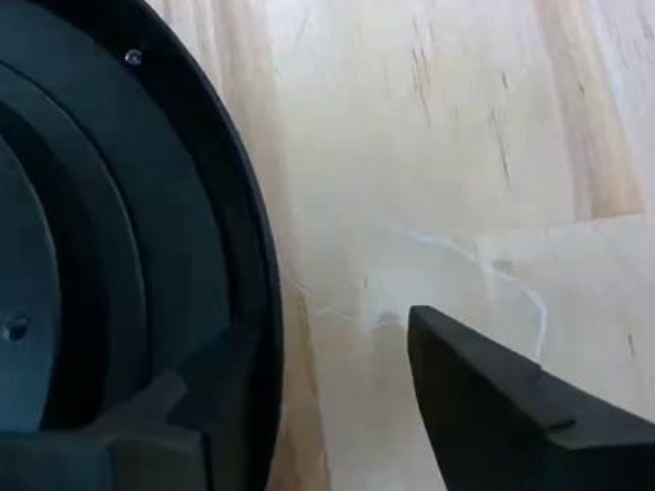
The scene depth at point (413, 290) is 129 mm.
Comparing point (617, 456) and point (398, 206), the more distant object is point (398, 206).
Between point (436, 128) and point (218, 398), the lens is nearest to point (218, 398).
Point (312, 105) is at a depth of 137 mm.
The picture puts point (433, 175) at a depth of 135 mm.
